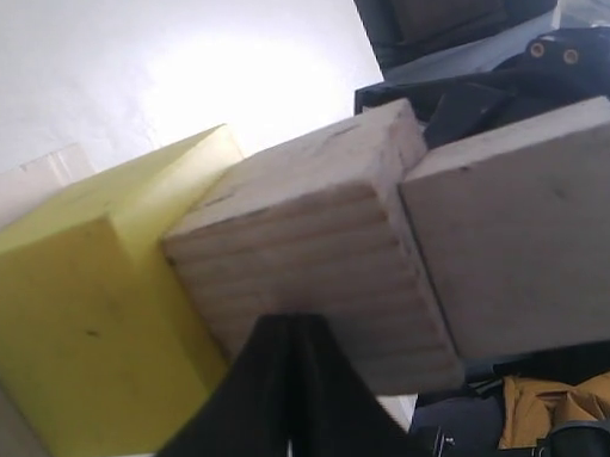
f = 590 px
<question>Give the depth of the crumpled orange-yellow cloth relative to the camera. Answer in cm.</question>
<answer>The camera is 140 cm from the crumpled orange-yellow cloth.</answer>
